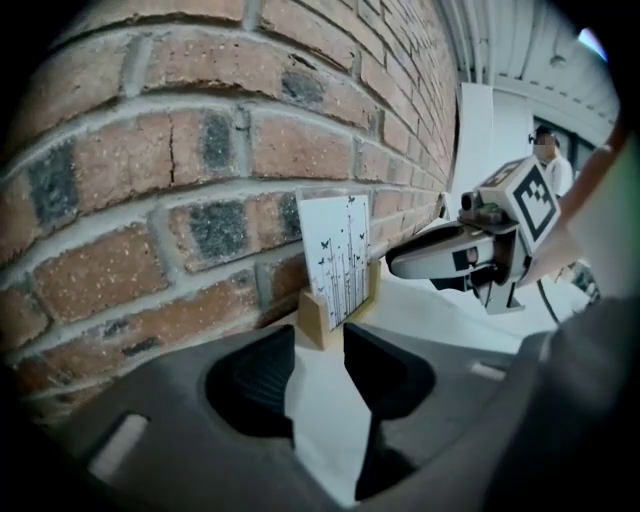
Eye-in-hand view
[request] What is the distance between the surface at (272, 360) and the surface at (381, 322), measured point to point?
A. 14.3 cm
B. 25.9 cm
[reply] A. 14.3 cm
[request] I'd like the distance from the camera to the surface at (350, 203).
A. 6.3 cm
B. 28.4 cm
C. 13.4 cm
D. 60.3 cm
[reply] C. 13.4 cm
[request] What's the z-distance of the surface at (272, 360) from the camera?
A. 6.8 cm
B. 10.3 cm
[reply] A. 6.8 cm
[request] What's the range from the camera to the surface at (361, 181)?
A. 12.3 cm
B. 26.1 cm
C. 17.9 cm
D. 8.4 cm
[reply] C. 17.9 cm
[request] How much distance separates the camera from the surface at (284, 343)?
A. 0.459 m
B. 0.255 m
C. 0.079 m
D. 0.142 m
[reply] C. 0.079 m
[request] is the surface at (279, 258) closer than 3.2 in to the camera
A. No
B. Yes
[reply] A. No
